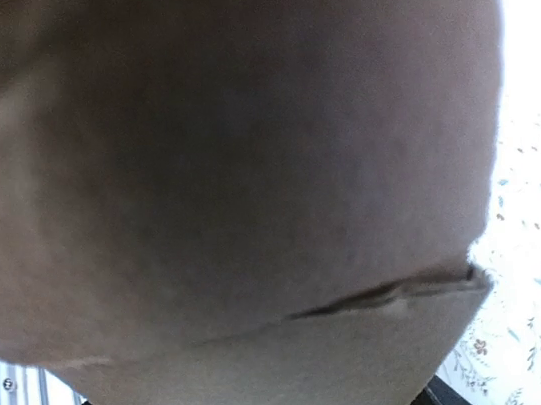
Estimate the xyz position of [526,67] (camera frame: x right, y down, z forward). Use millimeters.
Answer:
(489, -255, 488)

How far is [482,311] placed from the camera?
0.795 ft

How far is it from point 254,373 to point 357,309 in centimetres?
2.1

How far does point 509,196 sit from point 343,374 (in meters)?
0.392

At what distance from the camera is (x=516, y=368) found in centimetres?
20.4

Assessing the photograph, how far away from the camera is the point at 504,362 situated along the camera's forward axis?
0.209 m

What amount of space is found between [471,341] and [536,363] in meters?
0.071

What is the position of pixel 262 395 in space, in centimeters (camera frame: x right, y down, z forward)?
(-0.1, 3.6, 5.6)

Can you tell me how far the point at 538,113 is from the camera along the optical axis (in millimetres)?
491

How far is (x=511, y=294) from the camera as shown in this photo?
0.251m

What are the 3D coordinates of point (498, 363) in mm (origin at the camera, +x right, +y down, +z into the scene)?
(182, 128, 209)

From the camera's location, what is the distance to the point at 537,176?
14.38 inches

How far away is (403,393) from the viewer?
6.3 centimetres

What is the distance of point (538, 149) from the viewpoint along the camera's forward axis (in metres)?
0.409

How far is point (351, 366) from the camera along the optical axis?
2.19 inches
